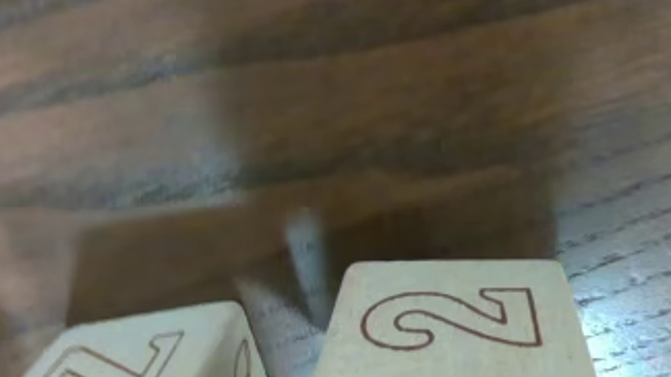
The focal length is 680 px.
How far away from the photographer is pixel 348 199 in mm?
101

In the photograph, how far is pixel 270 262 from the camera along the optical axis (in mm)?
106

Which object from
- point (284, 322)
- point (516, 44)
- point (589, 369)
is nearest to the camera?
point (589, 369)

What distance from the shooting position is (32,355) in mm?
118

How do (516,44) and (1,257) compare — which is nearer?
(516,44)

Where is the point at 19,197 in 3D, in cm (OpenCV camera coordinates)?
(-4.6, 0.1, 10.7)

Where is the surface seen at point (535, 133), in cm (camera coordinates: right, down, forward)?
(2.9, -0.8, 9.3)

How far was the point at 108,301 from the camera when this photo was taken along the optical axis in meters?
0.112

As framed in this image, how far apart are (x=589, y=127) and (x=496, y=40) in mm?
19

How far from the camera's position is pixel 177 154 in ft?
0.332

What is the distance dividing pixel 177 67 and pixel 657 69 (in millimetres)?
66

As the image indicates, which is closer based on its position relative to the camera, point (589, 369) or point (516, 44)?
point (589, 369)

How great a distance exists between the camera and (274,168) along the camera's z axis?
101 millimetres

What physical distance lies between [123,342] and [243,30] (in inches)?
1.94

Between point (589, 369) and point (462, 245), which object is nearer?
point (589, 369)

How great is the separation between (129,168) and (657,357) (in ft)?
0.288

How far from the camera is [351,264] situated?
0.105 m

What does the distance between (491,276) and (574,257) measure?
20 mm

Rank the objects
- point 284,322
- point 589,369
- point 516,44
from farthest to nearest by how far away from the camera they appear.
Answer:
point 284,322 → point 516,44 → point 589,369

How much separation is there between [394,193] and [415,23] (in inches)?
0.98

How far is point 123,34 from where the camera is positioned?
95 millimetres

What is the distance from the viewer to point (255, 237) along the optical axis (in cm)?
10.5

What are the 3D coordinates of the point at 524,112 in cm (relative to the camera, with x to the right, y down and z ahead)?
(2.7, -1.1, 9.2)
